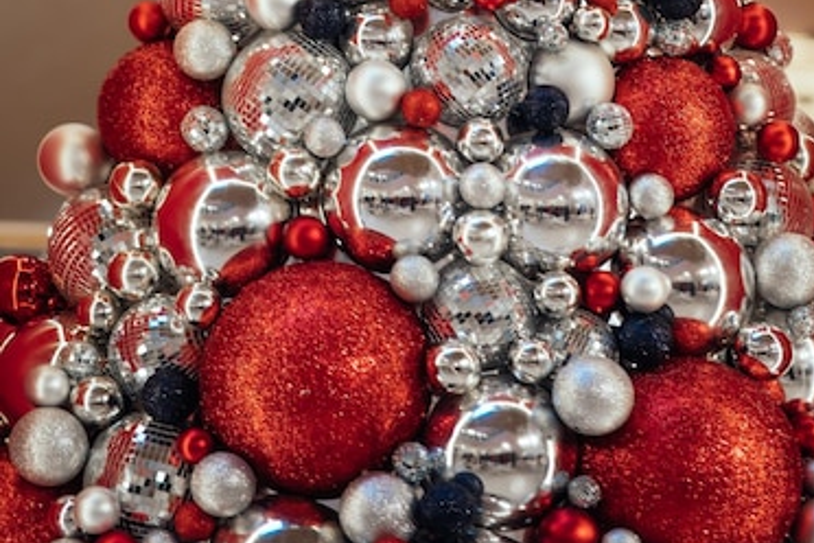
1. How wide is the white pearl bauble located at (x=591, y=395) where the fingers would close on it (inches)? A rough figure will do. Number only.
4
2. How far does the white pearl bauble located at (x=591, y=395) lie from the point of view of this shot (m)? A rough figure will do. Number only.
3.23
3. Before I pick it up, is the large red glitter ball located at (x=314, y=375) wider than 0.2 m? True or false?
True.
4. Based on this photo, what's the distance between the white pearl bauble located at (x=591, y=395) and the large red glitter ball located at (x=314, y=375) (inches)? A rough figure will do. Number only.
13
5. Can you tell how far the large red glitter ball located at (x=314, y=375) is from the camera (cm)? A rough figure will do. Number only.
321
